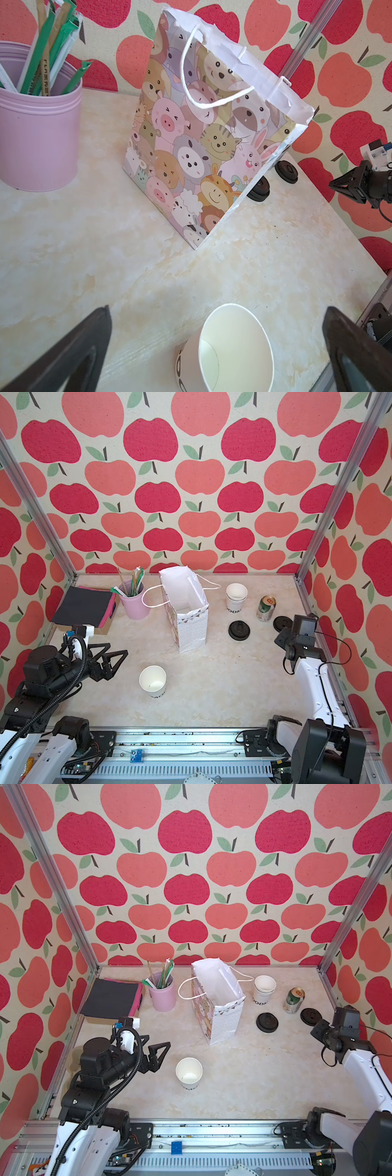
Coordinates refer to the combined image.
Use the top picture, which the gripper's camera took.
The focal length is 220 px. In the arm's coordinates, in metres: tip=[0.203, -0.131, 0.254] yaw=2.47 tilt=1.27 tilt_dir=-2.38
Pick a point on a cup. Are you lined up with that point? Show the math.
Cup: pixel (232, 350)
Spot straight below the gripper: (123, 385)
Offset right in the picture ≈ 0.131 m
Offset up in the picture ≈ 0.036 m
Picture right, in the arm's axes = (cos(yaw), sin(yaw)) = (cos(2.47), sin(2.47)) = (-0.783, 0.622)
Picture up, in the arm's axes = (-sin(yaw), cos(yaw)) = (-0.622, -0.783)
Move = offset right × picture right + offset up × picture up = 0.131 × (-0.783, 0.622) + 0.036 × (-0.622, -0.783) = (-0.125, 0.053) m
New position = tip + move = (0.203, -0.131) + (-0.125, 0.053) = (0.078, -0.078) m
Length of the move = √((-0.125)² + 0.053²) = 0.136 m
Lined up (within 0.02 m)? 0.136 ≥ 0.02, so no
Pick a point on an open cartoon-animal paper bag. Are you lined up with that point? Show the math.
Open cartoon-animal paper bag: pixel (205, 146)
Spot straight below the gripper: (123, 385)
Offset right in the picture ≈ 0.020 m
Offset up in the picture ≈ 0.225 m
Picture right, in the arm's axes = (cos(yaw), sin(yaw)) = (cos(2.47), sin(2.47)) = (-0.783, 0.622)
Picture up, in the arm's axes = (-sin(yaw), cos(yaw)) = (-0.622, -0.783)
Move = offset right × picture right + offset up × picture up = 0.020 × (-0.783, 0.622) + 0.225 × (-0.622, -0.783) = (-0.156, -0.164) m
New position = tip + move = (0.203, -0.131) + (-0.156, -0.164) = (0.047, -0.295) m
Length of the move = √((-0.156)² + (-0.164)²) = 0.226 m
Lined up (within 0.02 m)? 0.226 ≥ 0.02, so no
